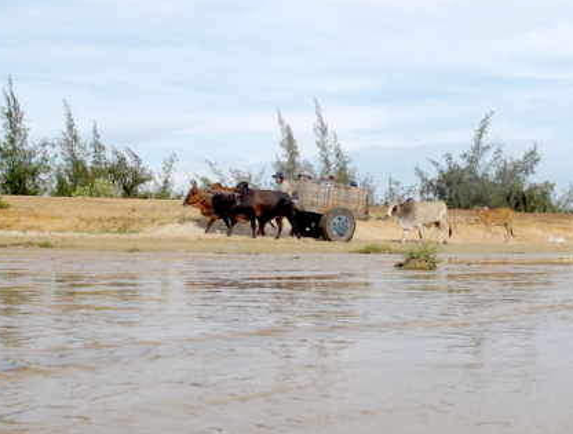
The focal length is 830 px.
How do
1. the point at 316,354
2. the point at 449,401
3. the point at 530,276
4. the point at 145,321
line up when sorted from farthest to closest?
the point at 530,276 → the point at 145,321 → the point at 316,354 → the point at 449,401

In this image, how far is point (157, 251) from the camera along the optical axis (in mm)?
16447

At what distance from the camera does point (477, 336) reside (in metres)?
5.50

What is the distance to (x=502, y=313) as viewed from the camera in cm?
685

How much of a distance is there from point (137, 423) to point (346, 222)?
1761cm

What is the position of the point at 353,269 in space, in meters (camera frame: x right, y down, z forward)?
(1.00, 0.79, 12.45)

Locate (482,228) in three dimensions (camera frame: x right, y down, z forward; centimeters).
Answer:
(622, 35, 2609)

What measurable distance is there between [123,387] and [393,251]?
14.1 m

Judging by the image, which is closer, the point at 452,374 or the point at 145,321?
the point at 452,374

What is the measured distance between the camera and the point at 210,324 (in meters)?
6.01

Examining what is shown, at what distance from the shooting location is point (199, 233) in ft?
69.9

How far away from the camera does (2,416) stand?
10.8ft

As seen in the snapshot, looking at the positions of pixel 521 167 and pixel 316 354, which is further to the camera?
pixel 521 167

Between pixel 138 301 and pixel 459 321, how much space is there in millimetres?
2878

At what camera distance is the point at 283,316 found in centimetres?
654

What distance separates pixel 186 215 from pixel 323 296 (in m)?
14.6

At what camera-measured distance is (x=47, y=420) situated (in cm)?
324

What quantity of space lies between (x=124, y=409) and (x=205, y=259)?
435 inches

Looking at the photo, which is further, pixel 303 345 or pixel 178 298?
pixel 178 298

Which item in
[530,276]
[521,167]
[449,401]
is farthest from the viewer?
[521,167]

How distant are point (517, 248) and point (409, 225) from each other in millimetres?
2853

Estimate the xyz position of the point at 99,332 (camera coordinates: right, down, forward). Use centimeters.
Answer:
(-120, 75, 547)

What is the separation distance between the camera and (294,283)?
975cm
